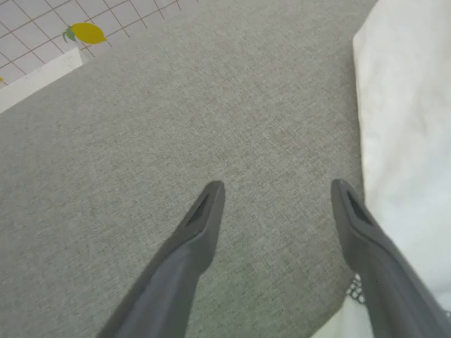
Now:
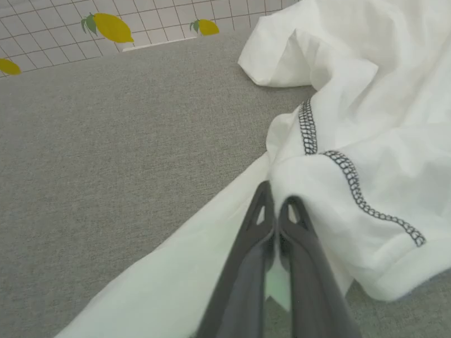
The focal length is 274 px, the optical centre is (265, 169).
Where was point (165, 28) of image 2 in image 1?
[34, 50]
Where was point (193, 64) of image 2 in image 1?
[43, 154]
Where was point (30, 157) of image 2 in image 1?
out of view
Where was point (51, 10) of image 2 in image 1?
out of view
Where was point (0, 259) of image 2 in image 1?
out of view
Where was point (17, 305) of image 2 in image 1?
out of view
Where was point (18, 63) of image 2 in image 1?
out of view
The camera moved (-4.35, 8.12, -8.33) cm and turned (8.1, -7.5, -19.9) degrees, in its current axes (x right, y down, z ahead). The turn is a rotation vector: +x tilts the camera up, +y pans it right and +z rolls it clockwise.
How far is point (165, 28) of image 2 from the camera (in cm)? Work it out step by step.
Same point in image 1: (34, 50)
Lens distortion: too large to triangulate
Estimated depth ≈ 78.3 cm
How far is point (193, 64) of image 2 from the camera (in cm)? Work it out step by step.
Same point in image 1: (43, 154)
Lens distortion: small
With the camera's turn undone = (43, 154) rotated by (-8.1, 7.5, 19.9) degrees = (109, 130)
Disparity in x = 109 - 193 = -84 px
Pixels from centre = 109 - 265 = -156 px
Depth = (focal length * move right - pixels from centre * move ahead) / disparity = (274 * (-4.35) - (-156) * (-8.33)) / (-84) = (-1191.9 - 1299.48) / (-84) = -2491.38 / (-84) = 29.7 cm
